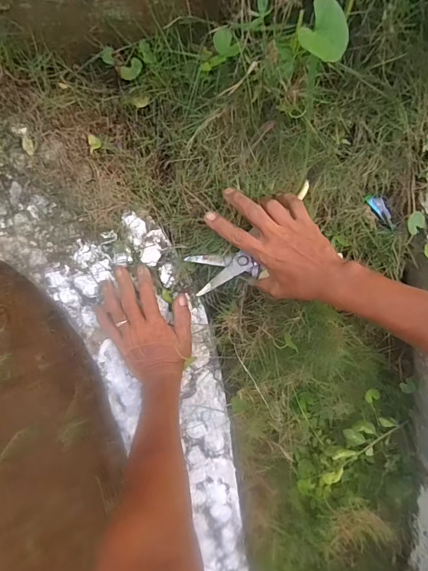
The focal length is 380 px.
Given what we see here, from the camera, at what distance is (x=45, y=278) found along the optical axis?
0.478 metres

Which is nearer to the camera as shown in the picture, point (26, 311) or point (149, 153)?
point (149, 153)

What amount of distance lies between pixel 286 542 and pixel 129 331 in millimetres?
486

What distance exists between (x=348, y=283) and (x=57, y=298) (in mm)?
350

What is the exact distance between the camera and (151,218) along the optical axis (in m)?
0.482

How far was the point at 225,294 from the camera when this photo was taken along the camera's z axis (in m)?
0.496

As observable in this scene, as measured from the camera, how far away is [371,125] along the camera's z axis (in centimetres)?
45.4

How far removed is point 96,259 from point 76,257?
0.080 feet

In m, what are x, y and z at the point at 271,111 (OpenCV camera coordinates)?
(0.065, -0.195, 0.428)

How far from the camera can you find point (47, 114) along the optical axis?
449mm

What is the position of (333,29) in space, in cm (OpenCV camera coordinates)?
(9.5, -20.3, 30.4)

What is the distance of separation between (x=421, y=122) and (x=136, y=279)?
0.399 m

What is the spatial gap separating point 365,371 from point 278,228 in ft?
1.051

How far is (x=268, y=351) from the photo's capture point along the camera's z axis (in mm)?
503

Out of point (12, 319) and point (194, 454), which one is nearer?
point (194, 454)

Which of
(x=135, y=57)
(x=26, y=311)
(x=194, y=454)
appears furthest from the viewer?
(x=26, y=311)

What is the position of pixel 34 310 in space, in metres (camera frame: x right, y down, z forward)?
(-0.292, 0.041, 0.621)

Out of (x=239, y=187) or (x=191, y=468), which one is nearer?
(x=239, y=187)

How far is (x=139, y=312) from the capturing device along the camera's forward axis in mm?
475

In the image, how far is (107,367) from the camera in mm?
515

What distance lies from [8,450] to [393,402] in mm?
676

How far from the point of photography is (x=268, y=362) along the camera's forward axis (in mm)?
505

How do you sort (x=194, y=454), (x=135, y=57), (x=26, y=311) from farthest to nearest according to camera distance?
1. (x=26, y=311)
2. (x=194, y=454)
3. (x=135, y=57)
